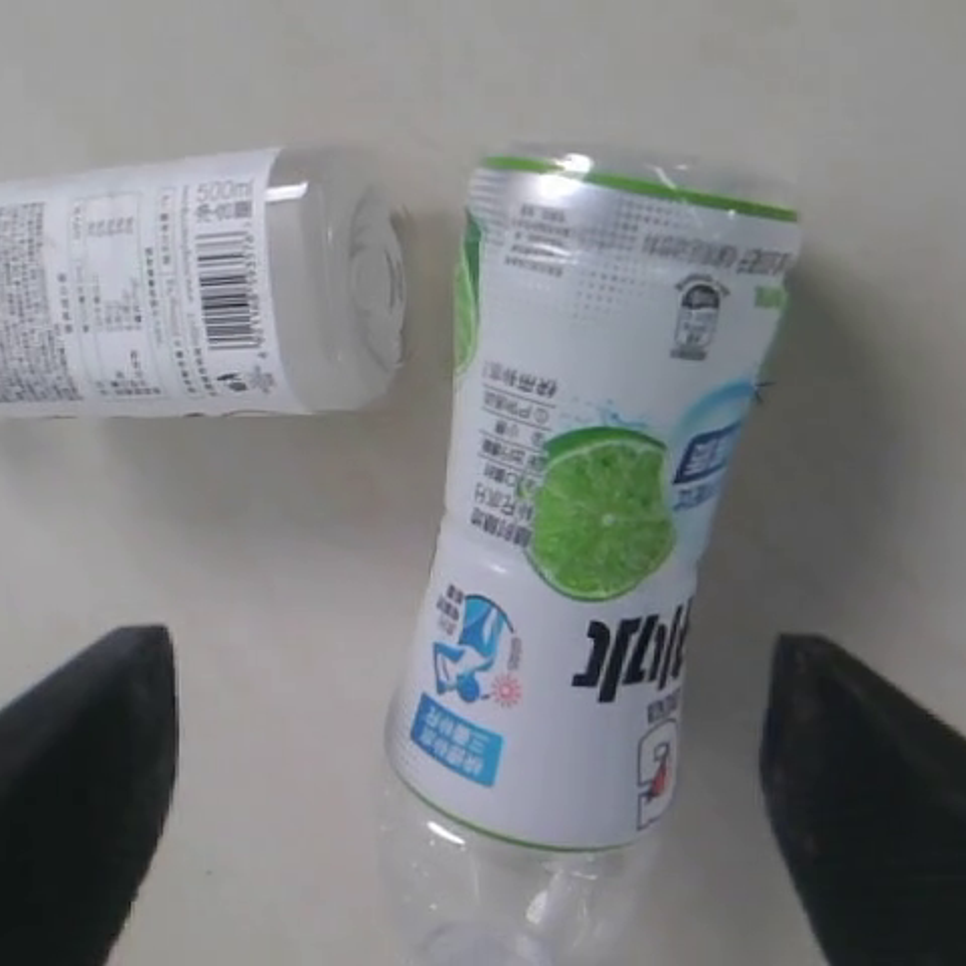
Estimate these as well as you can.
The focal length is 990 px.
Aligning the claw with the barcode-labelled bottle at x=135, y=282 in the gripper's frame takes 7.7 centimetres left and 2.6 centimetres up.
From the fingertips, the distance to the lime-marked bottle at x=606, y=524 comes to 8.0 centimetres.
Moving straight along its axis, the tool tip reaches the level of the barcode-labelled bottle at x=135, y=282 after 11.9 centimetres.
